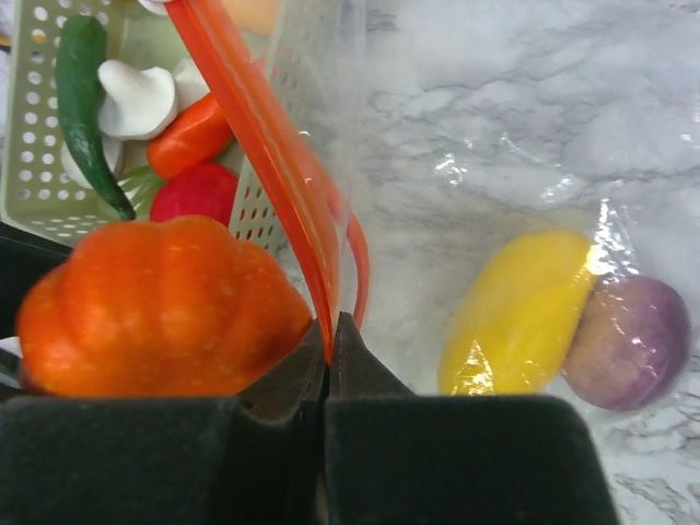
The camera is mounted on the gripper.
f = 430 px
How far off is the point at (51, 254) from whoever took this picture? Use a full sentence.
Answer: From the lens, the point at (51, 254) is about 5.5 in away.
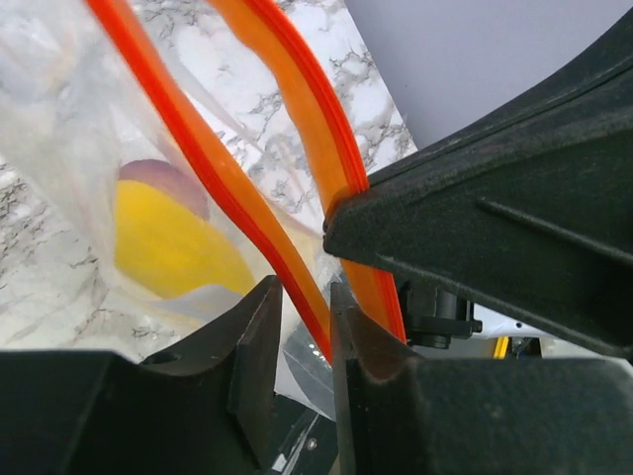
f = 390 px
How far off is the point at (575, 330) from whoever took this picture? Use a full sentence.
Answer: From the lens, the point at (575, 330) is about 3.7 in away.
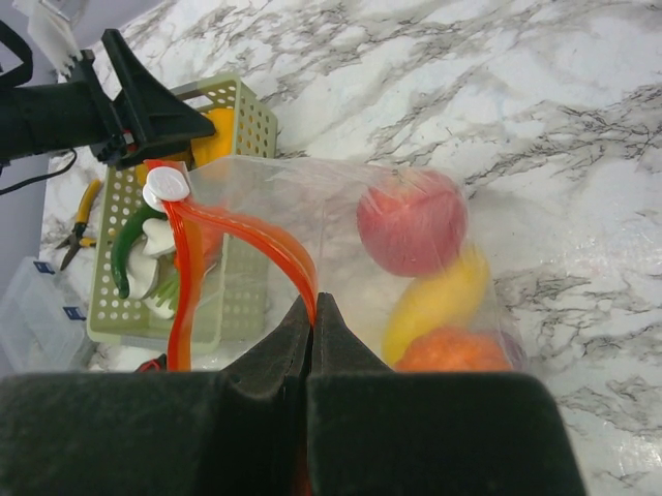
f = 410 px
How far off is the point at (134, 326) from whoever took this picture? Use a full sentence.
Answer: From the lens, the point at (134, 326) is about 20.2 in away.
